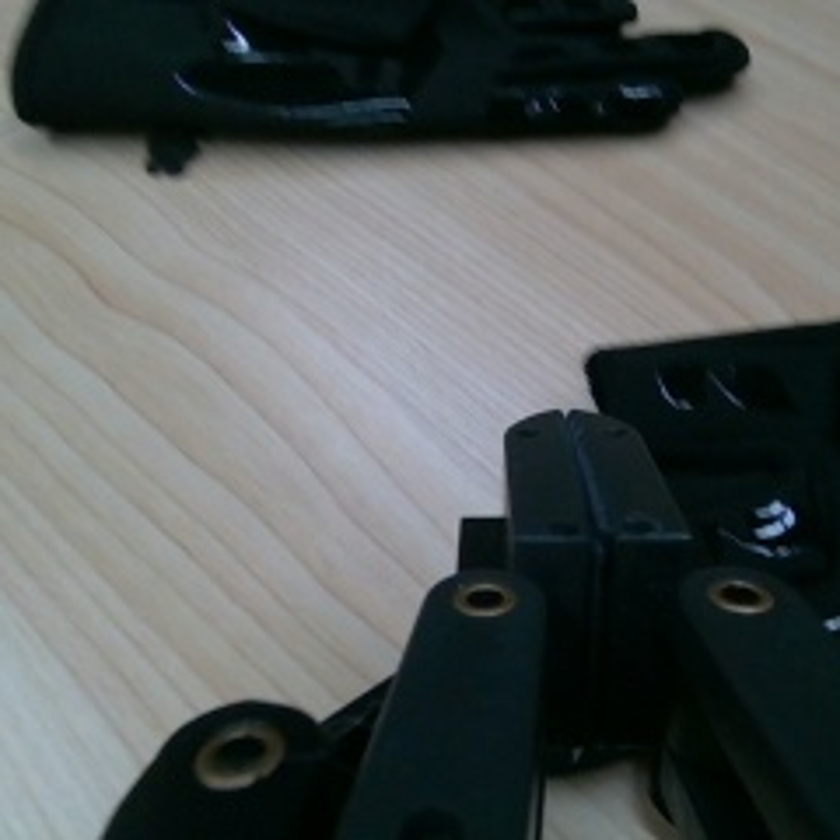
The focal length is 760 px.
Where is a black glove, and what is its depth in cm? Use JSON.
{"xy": [131, 64], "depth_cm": 21.8}
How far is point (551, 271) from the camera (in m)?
0.206
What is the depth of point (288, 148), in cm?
22.8
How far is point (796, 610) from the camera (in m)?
0.067
